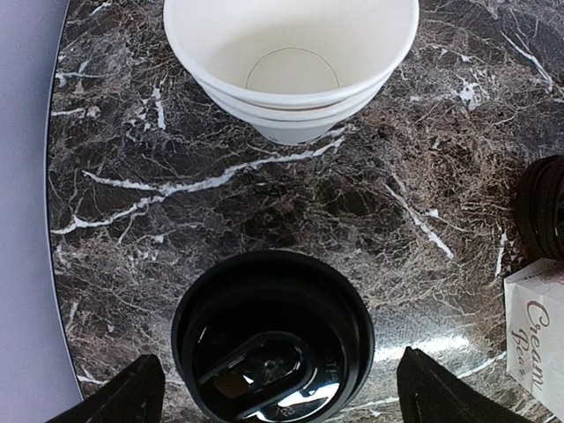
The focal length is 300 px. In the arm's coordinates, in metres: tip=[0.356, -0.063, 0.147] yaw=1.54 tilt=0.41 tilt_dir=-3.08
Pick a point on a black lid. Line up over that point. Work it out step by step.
Black lid: pixel (273, 339)
Where the gripper would land: (283, 352)
Error right in the image ≈ -0.004 m
Error up in the image ≈ 0.007 m
Image right, in the arm's axes = (cos(yaw), sin(yaw)) = (cos(1.54), sin(1.54)) = (0.031, 1.000)
Image up, in the arm's axes = (-sin(yaw), cos(yaw)) = (-1.000, 0.031)
Move = error right * image right + error up * image up = -0.004 * (0.031, 1.000) + 0.007 * (-1.000, 0.031) = (-0.007, -0.004) m
Target = tip + move = (0.356, -0.063) + (-0.007, -0.004) = (0.349, -0.067) m
Distance to move = sqrt((-0.007)^2 + (-0.004)^2) = 0.008 m
Lined up before moving (within 0.02 m)? 0.008 < 0.02, so yes
